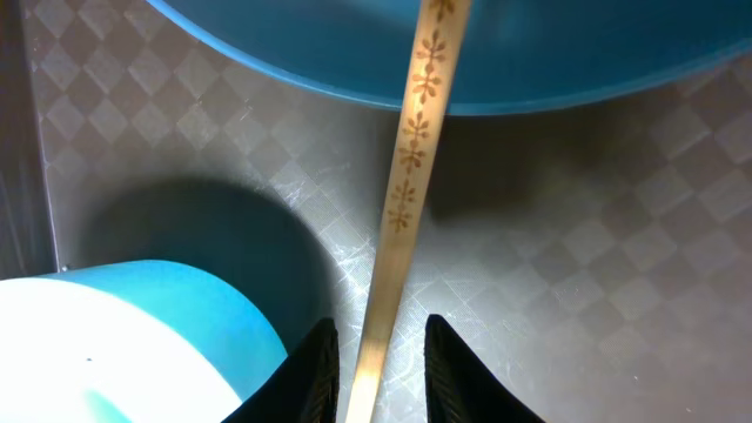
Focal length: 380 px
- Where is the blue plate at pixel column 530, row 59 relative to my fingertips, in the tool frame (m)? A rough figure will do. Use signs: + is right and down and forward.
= (0.04, -0.07, 0.02)
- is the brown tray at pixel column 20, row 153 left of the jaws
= yes
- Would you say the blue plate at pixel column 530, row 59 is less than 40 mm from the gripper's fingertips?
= no
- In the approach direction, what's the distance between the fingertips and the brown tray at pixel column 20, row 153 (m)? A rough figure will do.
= 0.06
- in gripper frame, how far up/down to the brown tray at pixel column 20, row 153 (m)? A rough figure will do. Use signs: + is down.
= -0.03
